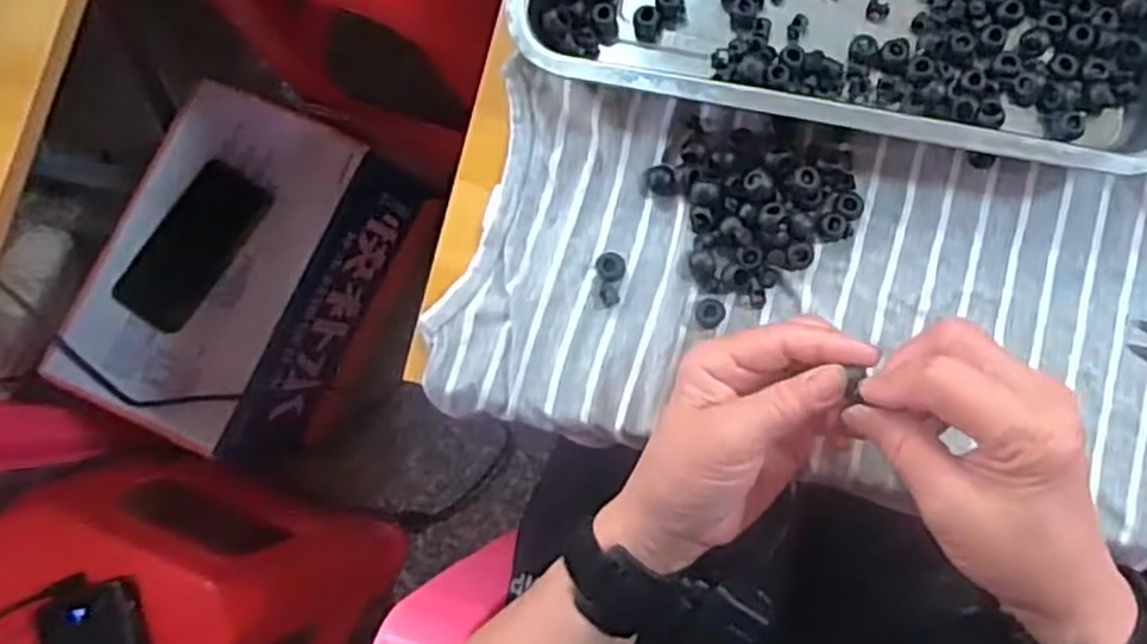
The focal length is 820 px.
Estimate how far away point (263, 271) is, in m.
0.783
